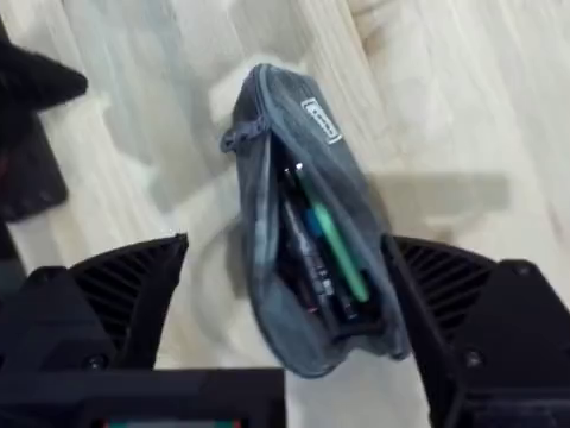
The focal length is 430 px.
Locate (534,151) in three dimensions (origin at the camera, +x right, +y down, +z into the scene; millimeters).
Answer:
(194, -49, 339)

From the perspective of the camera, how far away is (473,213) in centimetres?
34.9

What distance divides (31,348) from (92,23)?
0.347 m

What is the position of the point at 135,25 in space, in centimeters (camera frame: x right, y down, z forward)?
(-12.9, -16.3, 37.2)

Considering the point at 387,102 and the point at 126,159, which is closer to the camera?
the point at 387,102

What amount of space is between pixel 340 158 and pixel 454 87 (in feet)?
0.391

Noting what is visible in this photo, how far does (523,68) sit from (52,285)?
0.350 metres

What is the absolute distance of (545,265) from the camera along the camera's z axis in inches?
13.62

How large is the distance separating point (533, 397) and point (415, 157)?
0.269 metres

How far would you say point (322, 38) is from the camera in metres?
0.352

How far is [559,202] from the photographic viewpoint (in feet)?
1.115

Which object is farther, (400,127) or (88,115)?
(88,115)

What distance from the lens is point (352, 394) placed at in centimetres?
37.9

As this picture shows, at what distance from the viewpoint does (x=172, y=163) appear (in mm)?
381

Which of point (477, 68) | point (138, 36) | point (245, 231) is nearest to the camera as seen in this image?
point (245, 231)

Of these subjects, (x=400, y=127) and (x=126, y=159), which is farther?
(x=126, y=159)

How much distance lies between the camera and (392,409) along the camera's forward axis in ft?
1.230

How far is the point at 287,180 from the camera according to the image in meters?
0.335

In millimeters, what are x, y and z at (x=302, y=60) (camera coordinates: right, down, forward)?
(14, -127, 356)

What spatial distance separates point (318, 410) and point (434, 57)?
0.312 meters

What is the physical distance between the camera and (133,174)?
15.22 inches

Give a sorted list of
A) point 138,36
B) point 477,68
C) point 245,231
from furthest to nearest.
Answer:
point 138,36, point 477,68, point 245,231

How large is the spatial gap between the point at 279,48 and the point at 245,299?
0.216m
